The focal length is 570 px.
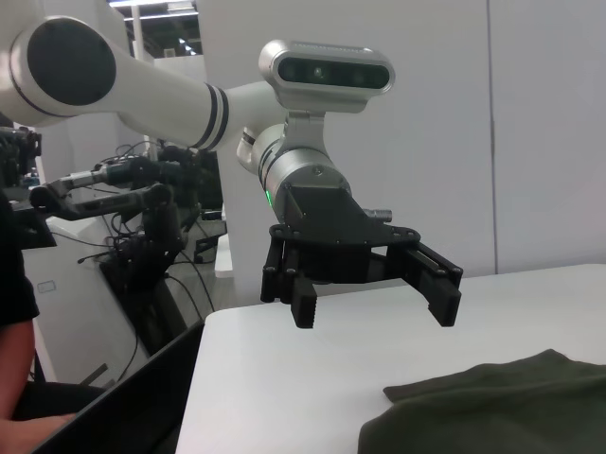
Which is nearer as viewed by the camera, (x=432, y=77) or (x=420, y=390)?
(x=420, y=390)

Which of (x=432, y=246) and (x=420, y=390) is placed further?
(x=432, y=246)

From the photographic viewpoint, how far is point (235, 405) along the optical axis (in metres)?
0.551

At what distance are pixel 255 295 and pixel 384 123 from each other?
32.2cm

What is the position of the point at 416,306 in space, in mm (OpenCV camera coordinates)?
(142, 102, 755)

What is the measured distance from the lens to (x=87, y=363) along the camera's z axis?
1.660 m

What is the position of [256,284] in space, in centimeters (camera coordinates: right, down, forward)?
(-7.9, 8.3, 86.9)

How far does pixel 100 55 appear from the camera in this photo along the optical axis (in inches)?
16.73

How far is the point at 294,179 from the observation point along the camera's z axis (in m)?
0.436

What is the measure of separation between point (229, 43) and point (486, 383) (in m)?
0.551

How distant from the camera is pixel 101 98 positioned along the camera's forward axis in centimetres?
43.3

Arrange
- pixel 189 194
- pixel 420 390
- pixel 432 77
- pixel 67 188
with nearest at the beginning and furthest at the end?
pixel 420 390 → pixel 432 77 → pixel 67 188 → pixel 189 194

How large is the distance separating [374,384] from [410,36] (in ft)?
1.634

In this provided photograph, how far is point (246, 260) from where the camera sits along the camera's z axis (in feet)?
2.828

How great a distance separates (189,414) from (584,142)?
0.679m

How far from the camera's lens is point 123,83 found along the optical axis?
1.481ft

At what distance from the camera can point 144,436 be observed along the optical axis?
0.660 metres

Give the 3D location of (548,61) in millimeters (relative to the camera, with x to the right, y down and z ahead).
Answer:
(344, -241, 830)

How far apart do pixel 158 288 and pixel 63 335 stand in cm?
29.7

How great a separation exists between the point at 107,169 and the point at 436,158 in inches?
37.44

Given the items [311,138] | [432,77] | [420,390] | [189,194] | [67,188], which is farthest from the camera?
[189,194]

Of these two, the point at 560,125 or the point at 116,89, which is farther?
the point at 560,125

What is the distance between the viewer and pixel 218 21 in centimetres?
79.1
